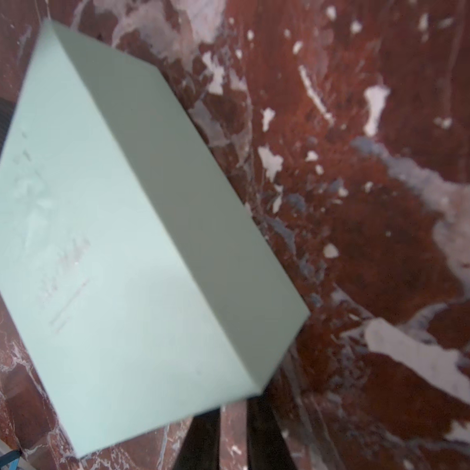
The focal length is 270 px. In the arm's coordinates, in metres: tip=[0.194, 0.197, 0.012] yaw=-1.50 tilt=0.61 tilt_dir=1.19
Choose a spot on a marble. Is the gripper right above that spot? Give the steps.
Marble: at (430, 194)
Going straight down, the gripper lands at: (241, 384)
Error right in the picture ≈ 0.048 m
Error up in the picture ≈ 0.067 m
Picture right, in the arm's axes = (cos(yaw), sin(yaw)) = (cos(-1.50), sin(-1.50)) = (0.071, -0.997)
Picture up, in the arm's axes = (-sin(yaw), cos(yaw)) = (0.997, 0.071)
Move = error right · picture right + error up · picture up = 0.048 · (0.071, -0.997) + 0.067 · (0.997, 0.071) = (0.070, -0.043) m
Target = tip + move = (0.194, 0.197) + (0.070, -0.043) = (0.264, 0.154) m
Distance to move = √(0.070² + (-0.043)²) = 0.082 m
Lined up (within 0.02 m)? 0.082 ≥ 0.02, so no
